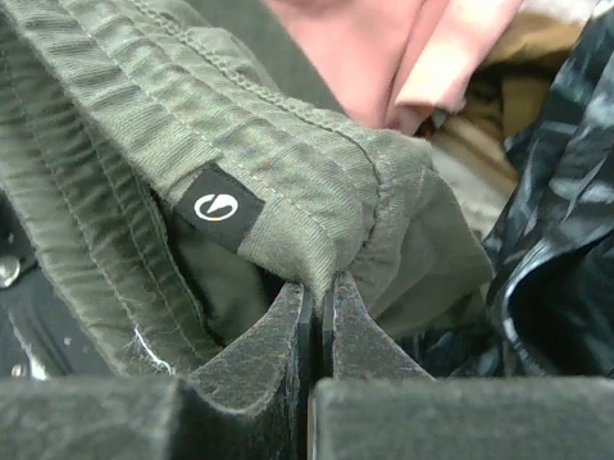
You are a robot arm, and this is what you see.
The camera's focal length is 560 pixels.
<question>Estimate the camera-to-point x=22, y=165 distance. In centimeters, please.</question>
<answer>18.9</answer>
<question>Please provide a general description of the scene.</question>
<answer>A gripper at the bottom of the view is pinching an olive-green garment with visible stitched seams. Other fabrics, including pink and brown ones, lie behind it. Shiny black material that resembles plastic is visible along the right side.</answer>
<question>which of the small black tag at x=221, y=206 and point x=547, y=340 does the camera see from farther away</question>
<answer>point x=547, y=340</answer>
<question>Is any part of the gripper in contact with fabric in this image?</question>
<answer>Yes, it is.</answer>
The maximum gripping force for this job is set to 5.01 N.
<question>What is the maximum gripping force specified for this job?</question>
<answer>5.01 N</answer>
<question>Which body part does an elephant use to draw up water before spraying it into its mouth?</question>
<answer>An elephant uses its trunk to draw up water.</answer>
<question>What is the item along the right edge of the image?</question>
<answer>It is a crinkled, shiny black material that resembles a plastic bag.</answer>
